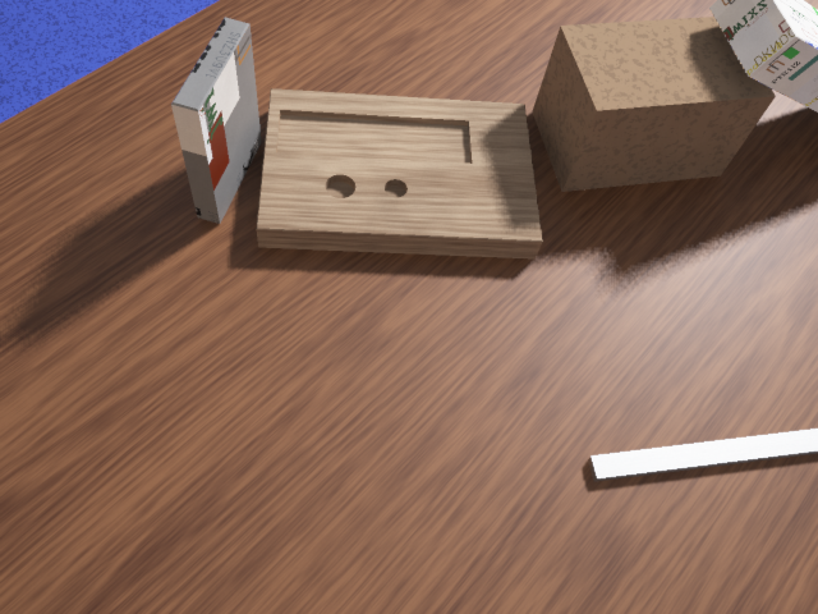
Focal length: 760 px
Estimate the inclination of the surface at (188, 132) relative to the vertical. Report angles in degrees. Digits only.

0

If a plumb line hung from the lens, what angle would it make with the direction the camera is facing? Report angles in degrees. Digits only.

31

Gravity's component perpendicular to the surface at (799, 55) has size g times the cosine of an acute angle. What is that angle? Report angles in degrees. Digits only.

90

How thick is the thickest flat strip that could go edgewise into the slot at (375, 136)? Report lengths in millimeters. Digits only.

32

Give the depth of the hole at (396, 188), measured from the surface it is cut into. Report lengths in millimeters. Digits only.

5

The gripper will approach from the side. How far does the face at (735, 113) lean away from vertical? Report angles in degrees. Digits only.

0

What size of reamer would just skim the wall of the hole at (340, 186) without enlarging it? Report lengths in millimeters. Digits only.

16

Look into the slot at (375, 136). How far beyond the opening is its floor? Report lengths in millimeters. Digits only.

4

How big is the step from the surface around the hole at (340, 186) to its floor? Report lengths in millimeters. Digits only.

6

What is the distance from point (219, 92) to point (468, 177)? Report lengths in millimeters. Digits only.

141

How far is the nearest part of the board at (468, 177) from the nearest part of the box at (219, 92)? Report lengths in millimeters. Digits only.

4

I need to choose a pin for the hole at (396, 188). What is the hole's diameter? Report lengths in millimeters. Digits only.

13

